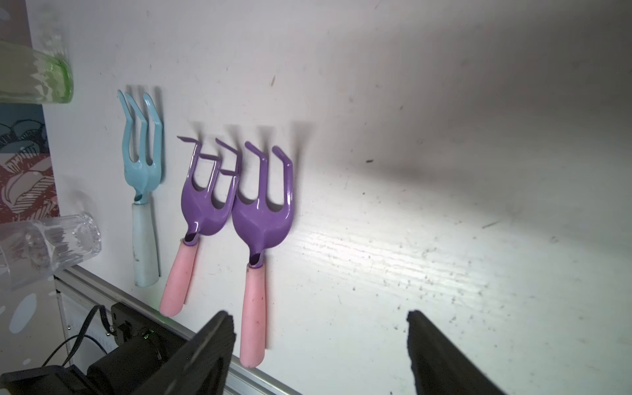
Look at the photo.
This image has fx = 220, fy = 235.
How far must the arm move sideways so the gripper is aligned with the pale blue fork seen at x=143, y=174, in m? Round it. -> left: 0.20
